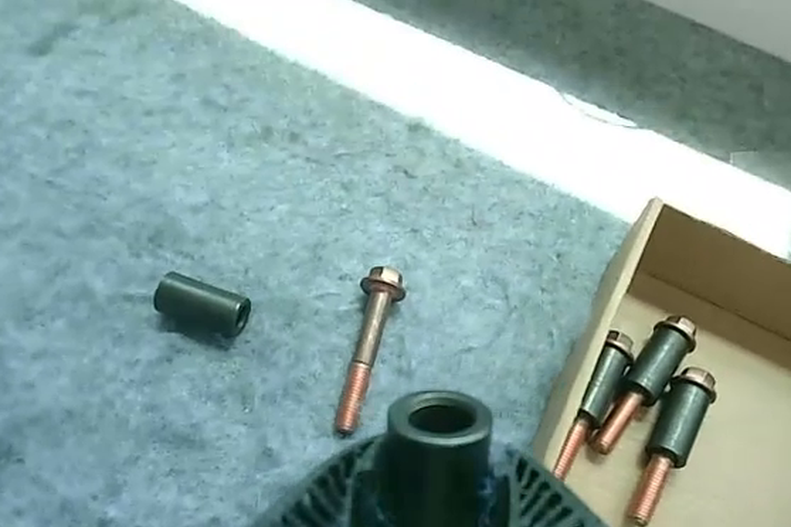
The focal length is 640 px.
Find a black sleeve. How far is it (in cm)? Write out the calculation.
Position in the image: (441, 526)
Endpoints: (376, 495), (489, 495)
Span in the image = 489 − 376 = 113 px
Real span ≈ 2.0 cm
Depth = focal length × real span ÷ span in the image = 640 × 2.0 ÷ 113 = 11.3 cm
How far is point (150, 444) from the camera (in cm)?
25.2
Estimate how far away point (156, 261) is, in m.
0.286
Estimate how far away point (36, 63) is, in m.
0.320
